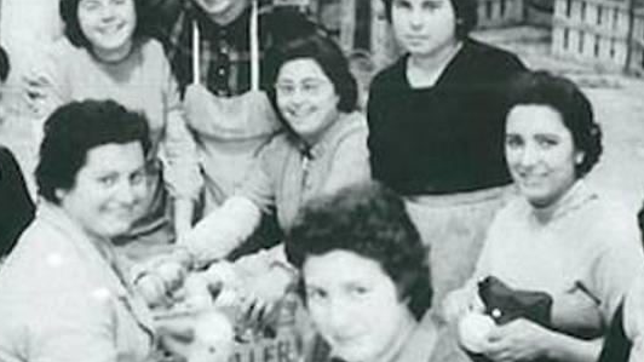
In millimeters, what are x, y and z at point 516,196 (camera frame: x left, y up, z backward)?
(-509, -41, -4262)

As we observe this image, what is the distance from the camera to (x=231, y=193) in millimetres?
5094

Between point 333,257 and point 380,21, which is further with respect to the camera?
point 380,21

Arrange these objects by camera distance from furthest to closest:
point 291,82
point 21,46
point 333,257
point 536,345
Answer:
point 21,46
point 291,82
point 536,345
point 333,257

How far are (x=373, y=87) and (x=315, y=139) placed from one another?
0.74ft

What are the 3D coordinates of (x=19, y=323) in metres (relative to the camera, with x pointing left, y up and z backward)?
(0.63, -0.30, -3.38)

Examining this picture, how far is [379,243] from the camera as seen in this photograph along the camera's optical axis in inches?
119

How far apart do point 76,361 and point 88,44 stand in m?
2.01

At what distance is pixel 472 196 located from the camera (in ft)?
14.9

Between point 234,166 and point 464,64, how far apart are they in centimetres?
92

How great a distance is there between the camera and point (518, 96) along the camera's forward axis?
3949mm

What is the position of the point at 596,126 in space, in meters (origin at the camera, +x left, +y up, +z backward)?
(-0.68, 0.13, -4.02)

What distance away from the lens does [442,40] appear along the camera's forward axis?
4547mm

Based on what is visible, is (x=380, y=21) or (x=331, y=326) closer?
(x=331, y=326)

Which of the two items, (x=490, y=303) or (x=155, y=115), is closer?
(x=490, y=303)

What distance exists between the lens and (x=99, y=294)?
3467mm

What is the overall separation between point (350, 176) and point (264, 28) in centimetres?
80

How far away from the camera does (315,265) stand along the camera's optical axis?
3076 millimetres

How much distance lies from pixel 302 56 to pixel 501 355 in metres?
1.19

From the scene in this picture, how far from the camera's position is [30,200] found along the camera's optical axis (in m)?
4.72

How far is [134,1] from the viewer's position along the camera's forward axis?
513 centimetres

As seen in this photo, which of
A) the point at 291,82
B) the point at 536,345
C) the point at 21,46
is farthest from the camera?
the point at 21,46

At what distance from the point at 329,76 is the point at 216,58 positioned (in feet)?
2.28
